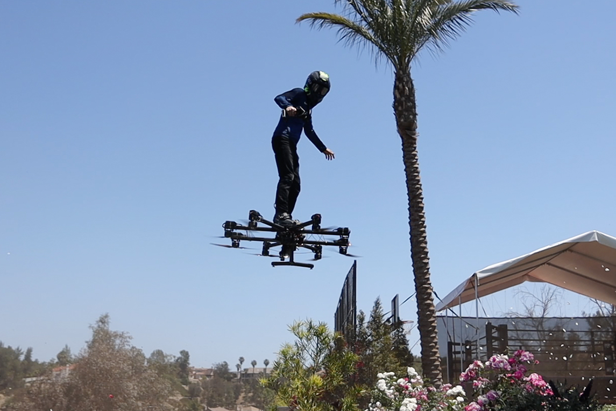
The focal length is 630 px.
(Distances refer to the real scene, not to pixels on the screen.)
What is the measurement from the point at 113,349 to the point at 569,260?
3252cm

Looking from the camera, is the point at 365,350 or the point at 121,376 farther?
the point at 121,376

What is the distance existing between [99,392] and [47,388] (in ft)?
9.85

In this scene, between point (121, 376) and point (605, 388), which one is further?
point (121, 376)

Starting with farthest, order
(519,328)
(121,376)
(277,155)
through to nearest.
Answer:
1. (121,376)
2. (519,328)
3. (277,155)

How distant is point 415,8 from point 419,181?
3.59 m

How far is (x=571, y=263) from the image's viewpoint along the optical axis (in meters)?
16.1

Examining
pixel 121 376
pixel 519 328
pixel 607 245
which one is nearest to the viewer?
pixel 607 245

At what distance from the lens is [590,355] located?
16742 mm

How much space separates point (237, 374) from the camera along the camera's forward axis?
68.6 meters

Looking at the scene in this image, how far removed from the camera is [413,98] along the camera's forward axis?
12.8 metres

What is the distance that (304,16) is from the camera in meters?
12.9

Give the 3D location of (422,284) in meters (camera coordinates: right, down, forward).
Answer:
(2.17, 1.49, 11.91)

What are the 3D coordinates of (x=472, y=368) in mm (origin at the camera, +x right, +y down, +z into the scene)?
(2325, 2299, 8906)

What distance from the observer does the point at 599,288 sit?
18.3 meters

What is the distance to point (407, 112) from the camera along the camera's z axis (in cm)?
1269

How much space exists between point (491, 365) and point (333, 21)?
309 inches

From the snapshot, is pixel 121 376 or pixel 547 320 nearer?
pixel 547 320

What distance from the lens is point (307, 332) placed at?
6.88 metres

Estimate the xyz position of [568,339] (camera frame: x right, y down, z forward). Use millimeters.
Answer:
(6925, 3535, 16655)

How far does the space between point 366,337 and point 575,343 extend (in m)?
5.90

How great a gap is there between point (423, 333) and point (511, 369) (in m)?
3.35

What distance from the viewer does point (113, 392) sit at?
38.6 m
